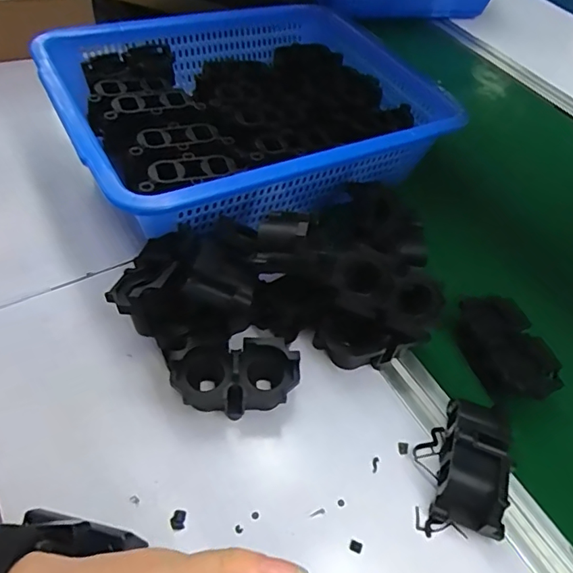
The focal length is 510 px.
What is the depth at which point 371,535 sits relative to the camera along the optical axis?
1.227 ft

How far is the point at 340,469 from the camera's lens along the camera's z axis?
1.310ft

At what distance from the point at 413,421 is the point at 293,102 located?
346 millimetres

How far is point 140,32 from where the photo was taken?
0.551m

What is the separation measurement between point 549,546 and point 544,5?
937mm

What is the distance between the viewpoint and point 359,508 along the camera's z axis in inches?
15.14

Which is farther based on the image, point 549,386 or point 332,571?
point 549,386

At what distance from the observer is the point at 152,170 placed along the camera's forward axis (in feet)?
1.457

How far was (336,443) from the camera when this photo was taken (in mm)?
411

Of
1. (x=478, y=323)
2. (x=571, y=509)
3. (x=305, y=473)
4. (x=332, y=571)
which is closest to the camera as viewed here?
(x=332, y=571)

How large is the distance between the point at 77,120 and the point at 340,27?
0.367m

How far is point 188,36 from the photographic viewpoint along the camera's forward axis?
23.12 inches

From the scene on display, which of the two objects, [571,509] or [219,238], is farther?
[571,509]

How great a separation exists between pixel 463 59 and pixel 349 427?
84.3 centimetres

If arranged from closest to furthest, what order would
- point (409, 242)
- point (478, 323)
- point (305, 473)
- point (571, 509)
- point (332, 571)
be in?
point (332, 571) < point (305, 473) < point (478, 323) < point (409, 242) < point (571, 509)

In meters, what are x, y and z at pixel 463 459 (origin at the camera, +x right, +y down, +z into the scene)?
(0.127, 0.124, 0.367)

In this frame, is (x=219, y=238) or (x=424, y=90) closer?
(x=219, y=238)

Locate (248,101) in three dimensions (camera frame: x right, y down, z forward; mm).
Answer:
(-40, -197, 527)

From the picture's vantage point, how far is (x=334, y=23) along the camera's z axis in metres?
0.628

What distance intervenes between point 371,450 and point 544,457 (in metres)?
0.497

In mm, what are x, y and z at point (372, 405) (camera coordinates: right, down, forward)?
(73, 101, 434)

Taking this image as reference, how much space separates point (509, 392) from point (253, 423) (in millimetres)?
215

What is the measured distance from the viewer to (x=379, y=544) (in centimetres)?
37.1
